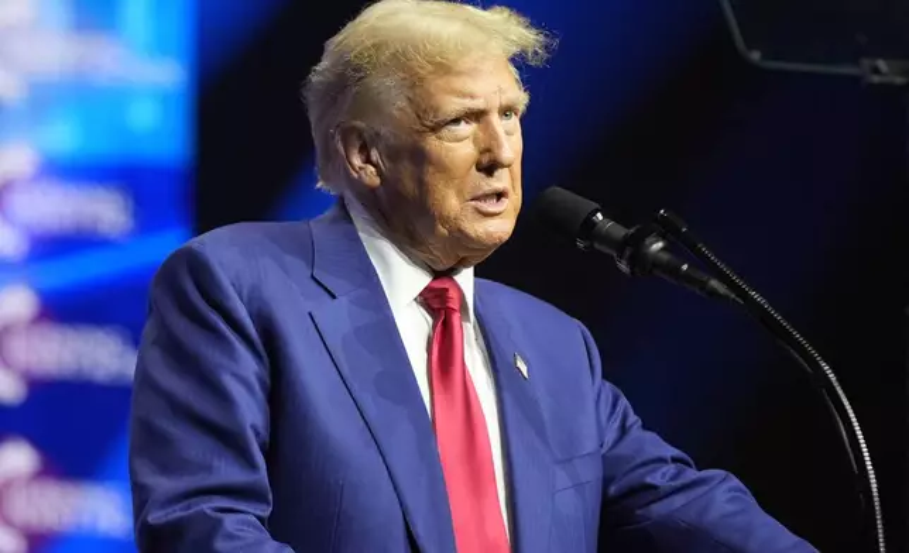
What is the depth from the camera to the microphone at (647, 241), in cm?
865.0
